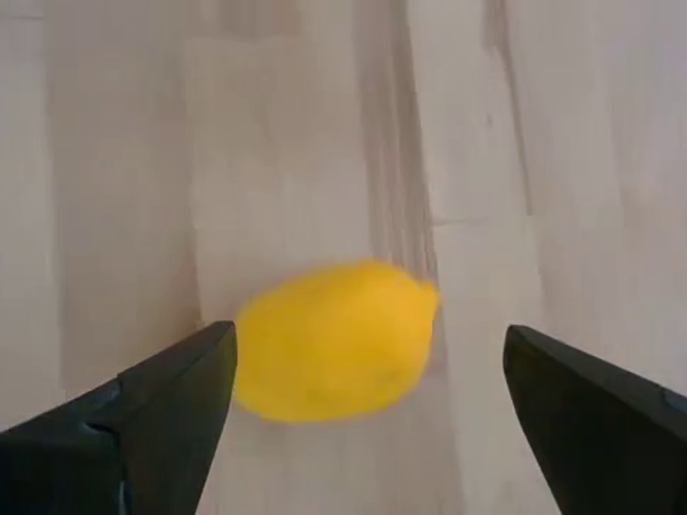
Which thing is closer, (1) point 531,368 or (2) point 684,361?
(1) point 531,368

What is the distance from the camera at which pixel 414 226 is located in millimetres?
195

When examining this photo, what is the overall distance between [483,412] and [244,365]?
0.357ft

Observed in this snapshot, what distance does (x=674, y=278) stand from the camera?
0.223 metres

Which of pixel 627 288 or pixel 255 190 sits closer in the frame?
pixel 255 190

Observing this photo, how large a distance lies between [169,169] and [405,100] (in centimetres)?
10.1

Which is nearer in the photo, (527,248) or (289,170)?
(289,170)

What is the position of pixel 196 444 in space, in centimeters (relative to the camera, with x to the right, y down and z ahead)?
(-2.6, 3.3, 8.0)

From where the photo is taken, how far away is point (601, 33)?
224 millimetres

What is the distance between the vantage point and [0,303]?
0.523ft

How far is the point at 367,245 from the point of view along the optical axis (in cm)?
19.0

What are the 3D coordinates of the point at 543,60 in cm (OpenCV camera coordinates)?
(9.2, -9.1, 21.5)

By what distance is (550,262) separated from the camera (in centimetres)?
20.8

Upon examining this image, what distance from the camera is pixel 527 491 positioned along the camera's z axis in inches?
7.82

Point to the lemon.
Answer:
(332, 341)

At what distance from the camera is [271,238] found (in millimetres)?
182

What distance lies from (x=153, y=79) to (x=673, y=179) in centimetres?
24.1

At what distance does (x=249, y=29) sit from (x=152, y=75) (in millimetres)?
43
